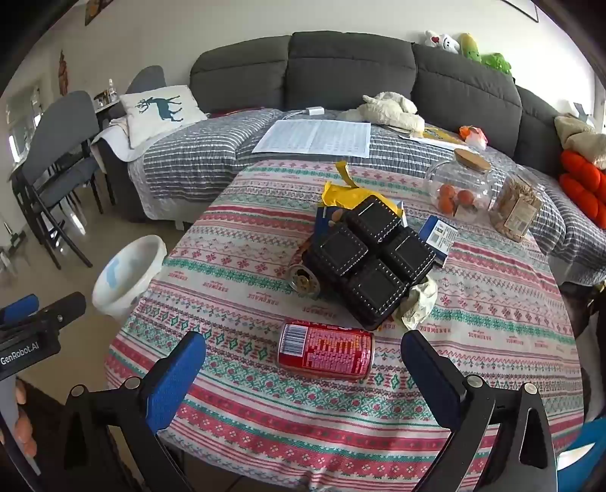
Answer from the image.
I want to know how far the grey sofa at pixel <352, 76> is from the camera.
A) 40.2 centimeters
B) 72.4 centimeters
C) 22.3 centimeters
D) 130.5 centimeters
B)
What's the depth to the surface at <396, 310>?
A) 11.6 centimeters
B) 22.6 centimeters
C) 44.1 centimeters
B)
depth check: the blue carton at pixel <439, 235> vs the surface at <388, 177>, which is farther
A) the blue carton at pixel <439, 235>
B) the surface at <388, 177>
B)
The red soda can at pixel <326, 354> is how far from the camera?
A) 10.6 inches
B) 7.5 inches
B)
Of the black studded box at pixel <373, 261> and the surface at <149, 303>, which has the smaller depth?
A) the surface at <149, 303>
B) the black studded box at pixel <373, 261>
B)
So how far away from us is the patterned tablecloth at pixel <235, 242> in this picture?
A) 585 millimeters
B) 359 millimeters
B)
